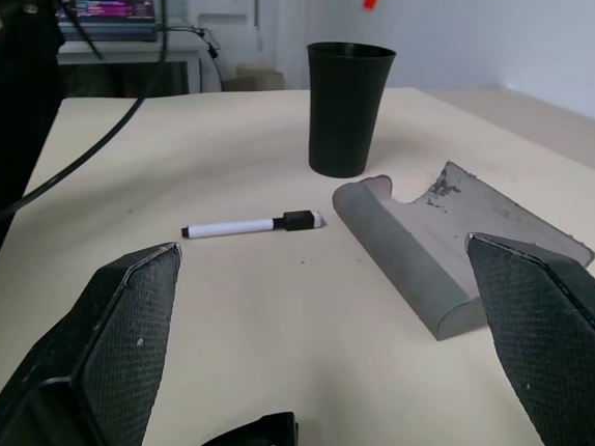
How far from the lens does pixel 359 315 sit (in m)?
0.252

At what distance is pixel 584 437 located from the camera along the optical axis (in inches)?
2.46

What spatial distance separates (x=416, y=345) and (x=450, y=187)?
0.176 meters

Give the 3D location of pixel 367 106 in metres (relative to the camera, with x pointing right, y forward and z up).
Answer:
(0.063, 0.376, 0.105)

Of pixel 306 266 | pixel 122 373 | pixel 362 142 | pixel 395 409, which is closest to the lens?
pixel 122 373

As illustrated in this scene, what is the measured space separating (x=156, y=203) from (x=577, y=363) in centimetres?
33.3

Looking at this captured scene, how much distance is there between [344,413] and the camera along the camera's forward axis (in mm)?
194

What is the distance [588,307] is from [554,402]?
0.70 inches

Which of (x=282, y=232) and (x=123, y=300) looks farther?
(x=282, y=232)

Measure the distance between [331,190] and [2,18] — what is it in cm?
27.3

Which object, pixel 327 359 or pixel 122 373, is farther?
pixel 327 359

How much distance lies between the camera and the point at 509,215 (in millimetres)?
326

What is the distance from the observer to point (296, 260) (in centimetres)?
29.8

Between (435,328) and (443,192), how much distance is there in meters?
0.166

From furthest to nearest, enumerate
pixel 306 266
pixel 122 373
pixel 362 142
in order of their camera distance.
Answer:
pixel 362 142
pixel 306 266
pixel 122 373

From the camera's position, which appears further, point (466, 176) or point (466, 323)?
point (466, 176)

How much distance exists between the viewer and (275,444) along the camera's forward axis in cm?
15.8

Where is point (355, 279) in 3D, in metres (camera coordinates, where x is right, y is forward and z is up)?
(0.040, 0.283, -0.039)

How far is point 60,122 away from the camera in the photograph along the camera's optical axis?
21.44 inches

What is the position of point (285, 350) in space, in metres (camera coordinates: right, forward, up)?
(-0.006, 0.225, -0.070)

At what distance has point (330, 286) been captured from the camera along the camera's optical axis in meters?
0.274

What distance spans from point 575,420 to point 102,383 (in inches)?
2.88

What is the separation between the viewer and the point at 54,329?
2.43 inches
